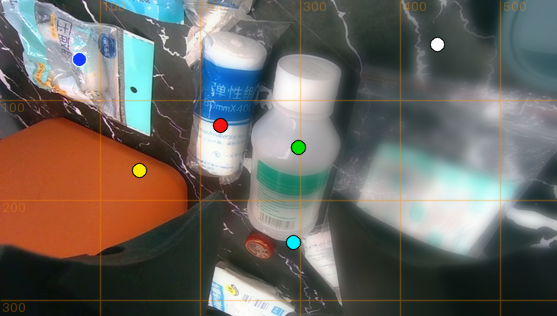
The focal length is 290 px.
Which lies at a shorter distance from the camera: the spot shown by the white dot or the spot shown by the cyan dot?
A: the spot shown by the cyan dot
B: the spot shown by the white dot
B
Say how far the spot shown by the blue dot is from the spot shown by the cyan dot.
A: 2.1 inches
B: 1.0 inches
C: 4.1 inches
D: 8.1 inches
D
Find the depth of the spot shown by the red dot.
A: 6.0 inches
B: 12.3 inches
A
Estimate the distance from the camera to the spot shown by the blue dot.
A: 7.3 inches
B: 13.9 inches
A
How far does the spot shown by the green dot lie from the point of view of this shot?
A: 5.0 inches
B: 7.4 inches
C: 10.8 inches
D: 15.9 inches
A
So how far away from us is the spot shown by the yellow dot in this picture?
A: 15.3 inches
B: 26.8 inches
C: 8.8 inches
C
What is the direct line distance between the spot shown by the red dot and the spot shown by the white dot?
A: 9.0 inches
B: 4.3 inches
B
